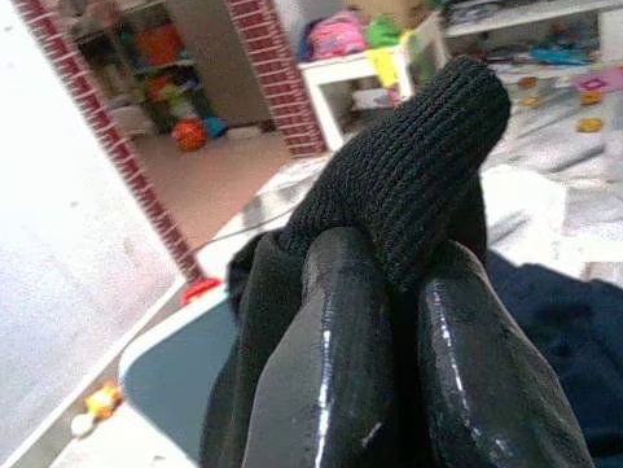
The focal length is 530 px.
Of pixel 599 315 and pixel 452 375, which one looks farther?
pixel 599 315

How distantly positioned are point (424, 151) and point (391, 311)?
0.024 metres

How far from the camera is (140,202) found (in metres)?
1.494

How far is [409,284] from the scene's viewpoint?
0.246 feet

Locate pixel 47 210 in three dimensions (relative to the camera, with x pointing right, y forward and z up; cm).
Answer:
(-63.8, 130.6, 5.7)

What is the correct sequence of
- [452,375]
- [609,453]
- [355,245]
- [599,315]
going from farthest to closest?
[599,315]
[609,453]
[355,245]
[452,375]

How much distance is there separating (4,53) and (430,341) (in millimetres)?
1443

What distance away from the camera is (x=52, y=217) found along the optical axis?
1.313 metres

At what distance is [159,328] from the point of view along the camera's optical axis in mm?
489

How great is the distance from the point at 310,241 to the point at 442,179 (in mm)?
29

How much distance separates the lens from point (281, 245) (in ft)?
0.355

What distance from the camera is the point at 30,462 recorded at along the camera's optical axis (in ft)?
4.139

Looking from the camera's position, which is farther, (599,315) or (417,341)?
(599,315)

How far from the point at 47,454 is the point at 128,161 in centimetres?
75.4

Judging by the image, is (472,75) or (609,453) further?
(609,453)

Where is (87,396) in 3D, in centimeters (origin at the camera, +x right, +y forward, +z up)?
(-56.5, 136.8, -41.0)

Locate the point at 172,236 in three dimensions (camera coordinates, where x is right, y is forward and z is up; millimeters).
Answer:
(-407, 1571, -7)

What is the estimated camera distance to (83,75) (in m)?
1.368

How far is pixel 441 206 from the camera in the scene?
0.077 m

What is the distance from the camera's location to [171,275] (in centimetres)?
157.7

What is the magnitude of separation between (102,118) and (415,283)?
1480 millimetres

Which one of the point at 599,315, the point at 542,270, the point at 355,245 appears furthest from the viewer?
the point at 542,270

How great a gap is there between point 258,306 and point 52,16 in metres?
1.458
